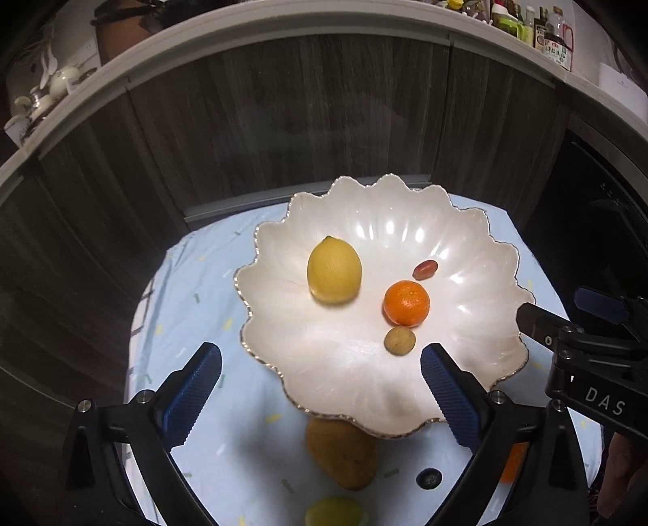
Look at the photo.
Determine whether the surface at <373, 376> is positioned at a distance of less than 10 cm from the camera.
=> No
